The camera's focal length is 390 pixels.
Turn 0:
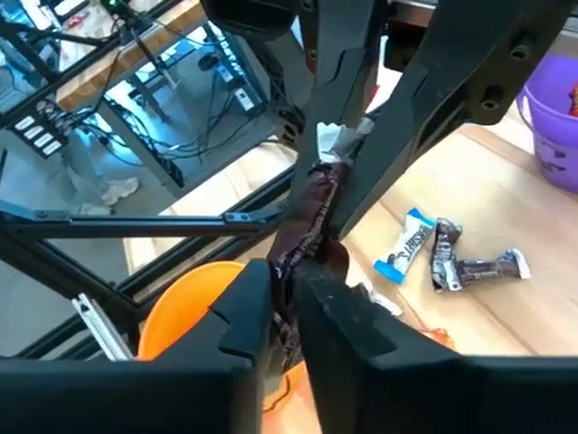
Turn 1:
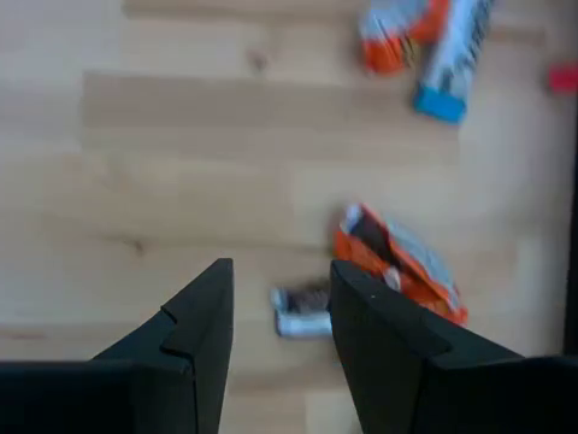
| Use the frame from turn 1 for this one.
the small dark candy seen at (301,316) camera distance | 0.2 meters |
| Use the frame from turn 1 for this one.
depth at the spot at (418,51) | 0.2 meters |
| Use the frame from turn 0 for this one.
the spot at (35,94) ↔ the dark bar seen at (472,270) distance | 1.5 meters |
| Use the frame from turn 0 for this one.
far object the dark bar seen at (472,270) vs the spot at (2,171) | the spot at (2,171) |
